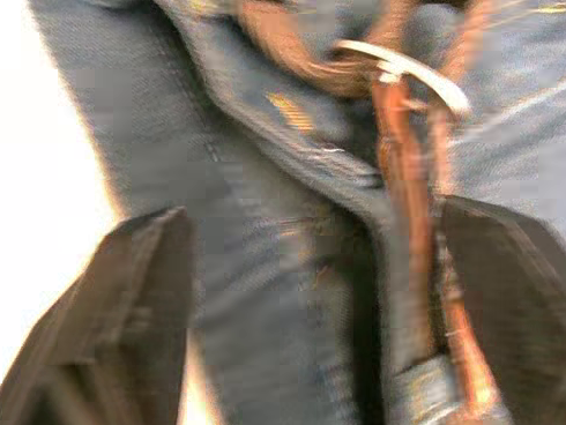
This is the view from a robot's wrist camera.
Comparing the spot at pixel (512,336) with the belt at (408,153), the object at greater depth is the belt at (408,153).
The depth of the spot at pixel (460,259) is 0.092 meters.
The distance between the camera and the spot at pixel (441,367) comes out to 0.103 meters.
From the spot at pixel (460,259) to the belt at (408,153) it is 0.038 meters.
